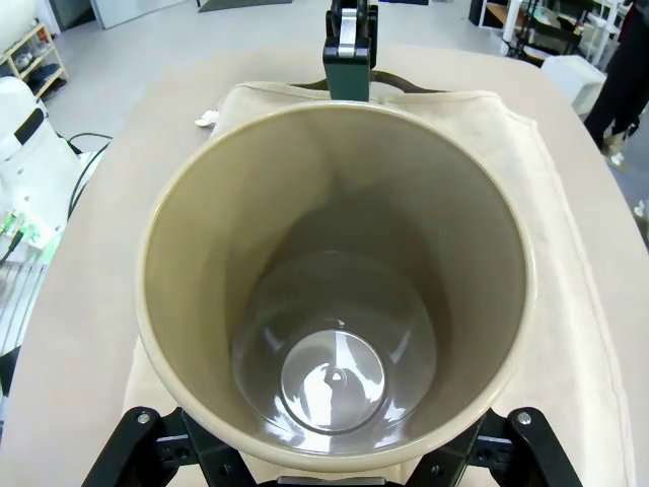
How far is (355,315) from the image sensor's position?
0.17m

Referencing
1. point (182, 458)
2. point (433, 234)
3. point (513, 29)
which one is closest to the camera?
point (182, 458)

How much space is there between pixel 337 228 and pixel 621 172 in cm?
220.3

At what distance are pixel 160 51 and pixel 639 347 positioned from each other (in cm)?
305.6

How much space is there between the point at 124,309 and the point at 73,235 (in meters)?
0.12

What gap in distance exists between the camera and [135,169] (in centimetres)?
33.9

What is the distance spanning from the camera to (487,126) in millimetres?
347

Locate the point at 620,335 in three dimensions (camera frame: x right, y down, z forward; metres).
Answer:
(0.230, 0.066, 0.221)

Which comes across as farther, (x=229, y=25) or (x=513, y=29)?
(x=229, y=25)

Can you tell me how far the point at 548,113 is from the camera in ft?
1.23

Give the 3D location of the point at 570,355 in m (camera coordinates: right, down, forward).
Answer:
(0.172, 0.074, 0.216)

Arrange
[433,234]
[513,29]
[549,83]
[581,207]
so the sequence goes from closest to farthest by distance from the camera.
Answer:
[433,234], [581,207], [549,83], [513,29]

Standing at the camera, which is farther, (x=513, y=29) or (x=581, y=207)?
(x=513, y=29)

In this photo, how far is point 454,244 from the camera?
12.7 centimetres

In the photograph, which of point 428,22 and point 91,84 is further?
point 428,22

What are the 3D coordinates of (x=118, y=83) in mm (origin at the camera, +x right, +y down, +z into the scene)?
(-1473, -1176, 2097)

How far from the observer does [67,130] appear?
1.86 meters

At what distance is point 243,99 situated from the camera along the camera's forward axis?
36.5cm

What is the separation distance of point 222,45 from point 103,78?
949mm

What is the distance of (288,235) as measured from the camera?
15.3 centimetres

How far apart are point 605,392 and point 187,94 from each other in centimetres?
52.6

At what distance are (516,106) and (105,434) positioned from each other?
1.696 ft

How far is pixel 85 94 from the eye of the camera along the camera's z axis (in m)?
2.08
